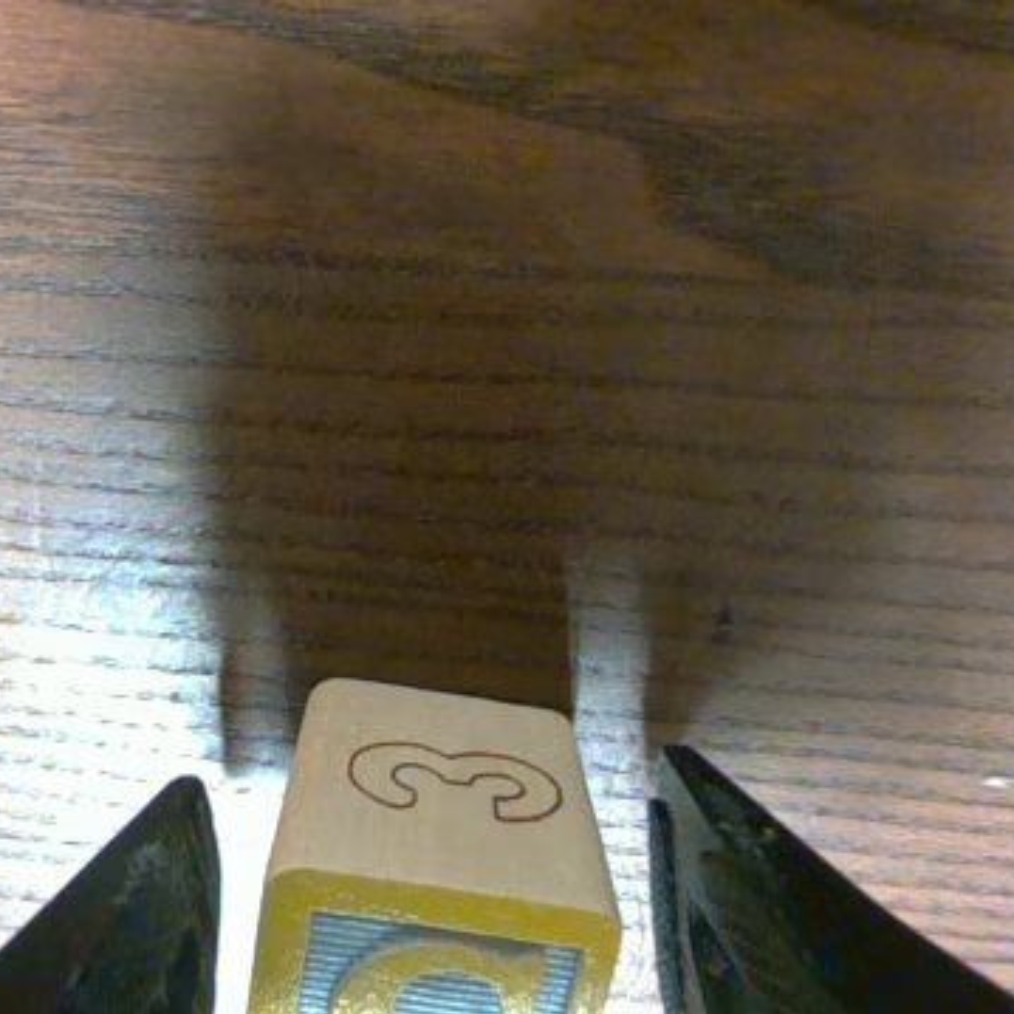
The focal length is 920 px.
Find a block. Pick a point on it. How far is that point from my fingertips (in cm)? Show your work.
Where the fingertips would meet: at (407, 840), depth: about 9.5 cm
Block: at (439, 913), depth: about 7.3 cm
Forward = object depth - fingertip depth = 7.3 - 9.5 = -2.2 cm
Right of the fingertips: about 0.3 cm
Down from the fingertips: about -0.2 cm
Distance = sqrt(forward^2 + right^2 + down^2) = sqrt((-2.2)^2 + 0.3^2 + (-0.2)^2) = 2.2 cm
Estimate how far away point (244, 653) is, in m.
0.101
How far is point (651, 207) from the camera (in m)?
0.085
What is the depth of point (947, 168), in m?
0.083
